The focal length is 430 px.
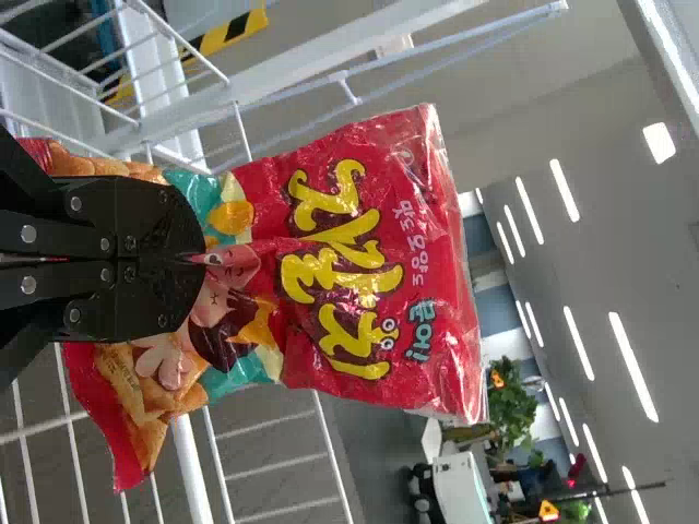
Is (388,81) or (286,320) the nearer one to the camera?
(286,320)

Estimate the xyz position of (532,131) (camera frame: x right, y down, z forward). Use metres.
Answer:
(0.629, -0.433, 1.462)

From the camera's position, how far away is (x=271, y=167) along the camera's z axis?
8.11 inches

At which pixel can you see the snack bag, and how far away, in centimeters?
(372, 250), 20.2 centimeters

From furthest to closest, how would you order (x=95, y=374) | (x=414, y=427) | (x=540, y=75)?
1. (x=414, y=427)
2. (x=540, y=75)
3. (x=95, y=374)

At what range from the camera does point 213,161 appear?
1492mm

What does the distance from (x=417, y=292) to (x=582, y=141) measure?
6.005 ft

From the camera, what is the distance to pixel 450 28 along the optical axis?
4.288ft

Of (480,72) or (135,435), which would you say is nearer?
(135,435)

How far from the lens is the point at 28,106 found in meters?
1.298

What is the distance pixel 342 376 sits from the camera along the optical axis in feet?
0.684

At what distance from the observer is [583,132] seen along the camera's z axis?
5.300 ft

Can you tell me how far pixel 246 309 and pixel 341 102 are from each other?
1294 mm

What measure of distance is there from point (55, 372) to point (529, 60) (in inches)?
52.51

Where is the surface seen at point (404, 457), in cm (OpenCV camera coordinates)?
(61.9, 222.0, 473.1)

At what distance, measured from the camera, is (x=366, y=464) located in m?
3.607

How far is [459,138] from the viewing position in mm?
1321

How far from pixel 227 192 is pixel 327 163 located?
0.161 feet
